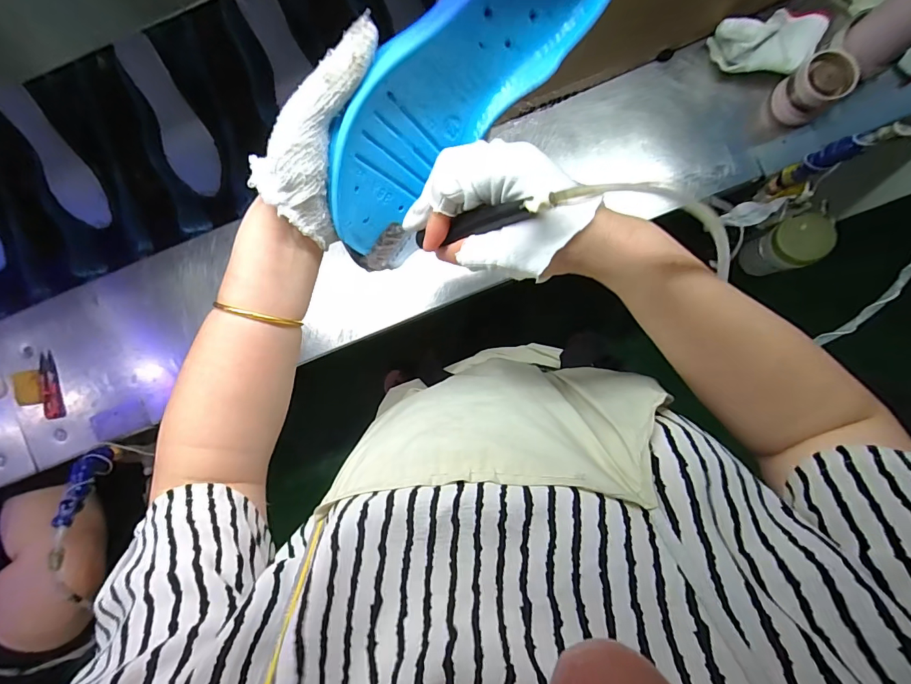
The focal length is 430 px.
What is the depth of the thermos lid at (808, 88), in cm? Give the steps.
Opposite edges: (769, 114), (854, 59)
Actual size ~ 13.5 cm
Size in pixels = sqrt((854 - 769)**2 + (114 - 59)**2) = 101 px
Depth = focal length * actual size / size in pixels = 430 * 13.5 / 101 = 57.5 cm
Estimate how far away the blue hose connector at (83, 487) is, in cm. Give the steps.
Opposite edges: (110, 446), (52, 525)
Actual size ~ 13.2 cm
Size in pixels = sqrt((110 - 52)**2 + (525 - 446)**2) = 98 px
Depth = focal length * actual size / size in pixels = 430 * 13.2 / 98 = 57.9 cm
